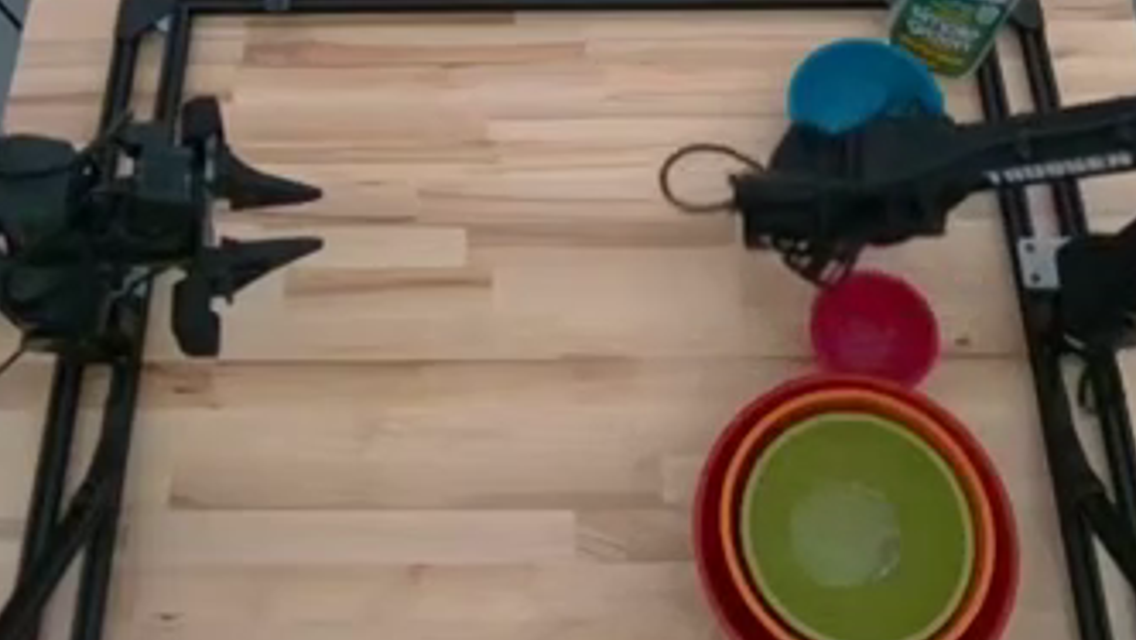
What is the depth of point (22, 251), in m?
0.74
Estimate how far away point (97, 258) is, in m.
0.75
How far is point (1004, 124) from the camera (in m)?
0.73
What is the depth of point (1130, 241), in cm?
85.4
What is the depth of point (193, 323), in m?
0.72
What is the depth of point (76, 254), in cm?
74.7
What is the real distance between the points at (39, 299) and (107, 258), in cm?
18.6
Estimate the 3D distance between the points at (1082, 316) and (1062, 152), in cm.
27.9
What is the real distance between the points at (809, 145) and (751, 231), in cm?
11.5
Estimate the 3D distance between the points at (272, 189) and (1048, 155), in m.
0.54
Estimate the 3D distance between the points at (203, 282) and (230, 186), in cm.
9.2
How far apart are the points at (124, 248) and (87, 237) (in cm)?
2.5
